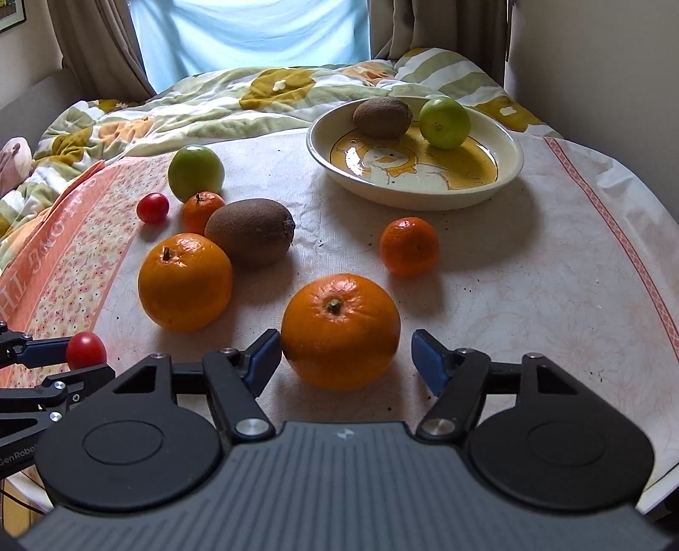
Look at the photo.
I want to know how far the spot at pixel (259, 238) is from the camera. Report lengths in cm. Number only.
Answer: 19.6
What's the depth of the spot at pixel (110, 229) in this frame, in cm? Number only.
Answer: 25.9
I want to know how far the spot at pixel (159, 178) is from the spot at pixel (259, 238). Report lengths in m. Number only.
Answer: 0.215
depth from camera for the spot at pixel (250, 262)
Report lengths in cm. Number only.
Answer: 20.2
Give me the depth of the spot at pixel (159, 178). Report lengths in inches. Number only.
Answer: 12.4
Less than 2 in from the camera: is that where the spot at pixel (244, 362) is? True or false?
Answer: False.
